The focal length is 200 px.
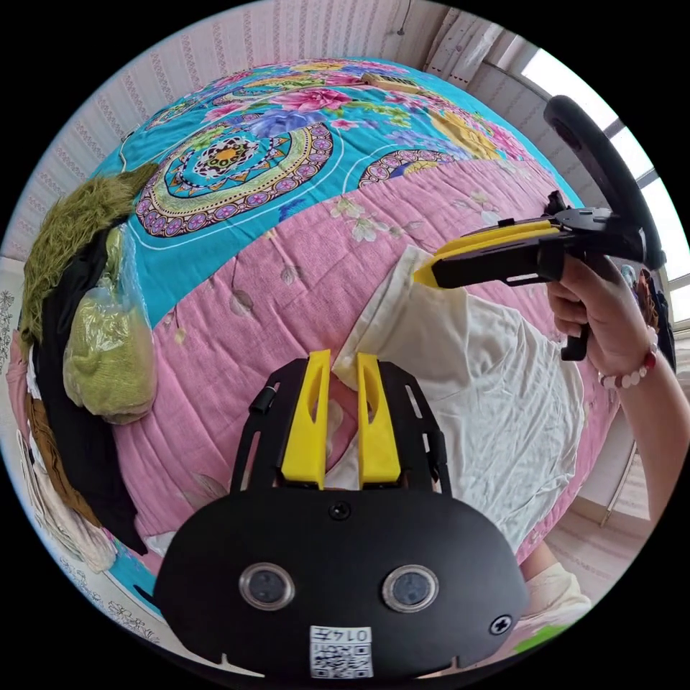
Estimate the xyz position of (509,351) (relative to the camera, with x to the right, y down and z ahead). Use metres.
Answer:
(0.243, 0.001, 0.247)

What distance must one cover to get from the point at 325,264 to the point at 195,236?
20.0 centimetres

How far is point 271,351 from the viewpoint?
21.3 cm

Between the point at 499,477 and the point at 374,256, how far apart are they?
0.405 m

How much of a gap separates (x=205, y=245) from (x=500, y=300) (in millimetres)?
429

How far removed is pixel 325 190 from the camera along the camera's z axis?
0.781 feet

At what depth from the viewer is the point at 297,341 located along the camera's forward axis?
217mm

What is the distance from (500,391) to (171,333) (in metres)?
0.464

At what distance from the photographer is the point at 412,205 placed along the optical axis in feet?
0.822

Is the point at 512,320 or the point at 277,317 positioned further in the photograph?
the point at 512,320

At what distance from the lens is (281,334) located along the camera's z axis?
0.705 feet

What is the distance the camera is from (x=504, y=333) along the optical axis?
0.246 m

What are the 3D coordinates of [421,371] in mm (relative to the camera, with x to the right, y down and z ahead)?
(86, 24, 228)

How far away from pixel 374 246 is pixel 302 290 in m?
0.106

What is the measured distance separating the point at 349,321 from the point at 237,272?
150 millimetres

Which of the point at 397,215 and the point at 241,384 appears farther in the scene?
the point at 397,215

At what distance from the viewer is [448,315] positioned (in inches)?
9.29

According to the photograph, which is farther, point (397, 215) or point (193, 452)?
point (397, 215)

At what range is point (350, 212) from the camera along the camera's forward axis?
9.36 inches

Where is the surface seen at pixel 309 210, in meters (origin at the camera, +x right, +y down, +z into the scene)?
(-0.052, -0.188, 0.230)

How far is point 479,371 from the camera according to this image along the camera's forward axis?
238 millimetres
